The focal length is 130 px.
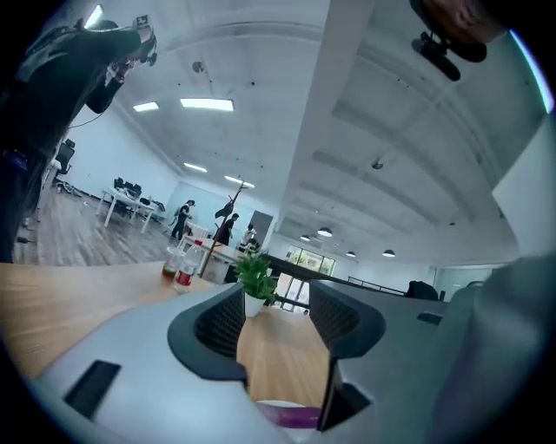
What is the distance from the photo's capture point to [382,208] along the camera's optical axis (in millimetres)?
3908

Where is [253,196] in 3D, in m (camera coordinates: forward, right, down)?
(5.742, -1.081, -1.095)

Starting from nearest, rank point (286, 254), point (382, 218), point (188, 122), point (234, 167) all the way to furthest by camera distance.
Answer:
point (188, 122), point (382, 218), point (234, 167), point (286, 254)

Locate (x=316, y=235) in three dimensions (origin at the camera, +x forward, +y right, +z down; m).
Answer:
(6.794, 2.074, 0.774)

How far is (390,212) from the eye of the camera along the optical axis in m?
3.854

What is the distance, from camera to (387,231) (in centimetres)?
487.7

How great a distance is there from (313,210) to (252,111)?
4486 millimetres

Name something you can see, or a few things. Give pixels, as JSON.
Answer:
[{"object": "eggplant", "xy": [291, 419]}]

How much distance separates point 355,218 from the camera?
16.919ft

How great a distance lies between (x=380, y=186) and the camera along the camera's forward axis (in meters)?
3.078

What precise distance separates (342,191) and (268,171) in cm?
273.6

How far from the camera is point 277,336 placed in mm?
396

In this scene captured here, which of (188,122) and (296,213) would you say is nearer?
(188,122)

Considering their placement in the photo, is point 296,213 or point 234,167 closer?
point 234,167

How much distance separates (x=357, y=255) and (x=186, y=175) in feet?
32.635

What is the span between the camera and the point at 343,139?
7.778ft

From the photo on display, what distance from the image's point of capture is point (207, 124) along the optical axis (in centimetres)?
318.3

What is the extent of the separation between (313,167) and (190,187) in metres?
5.339
